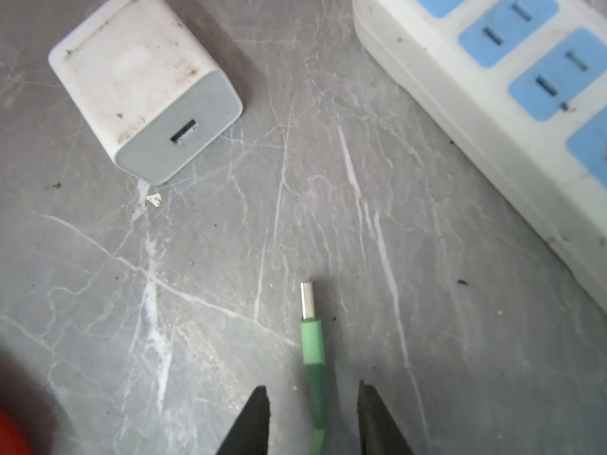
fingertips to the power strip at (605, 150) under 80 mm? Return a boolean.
false

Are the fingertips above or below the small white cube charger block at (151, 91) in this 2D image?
below

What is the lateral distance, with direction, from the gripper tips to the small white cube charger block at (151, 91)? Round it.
left by 6 cm

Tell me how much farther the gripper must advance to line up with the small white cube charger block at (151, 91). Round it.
6 cm

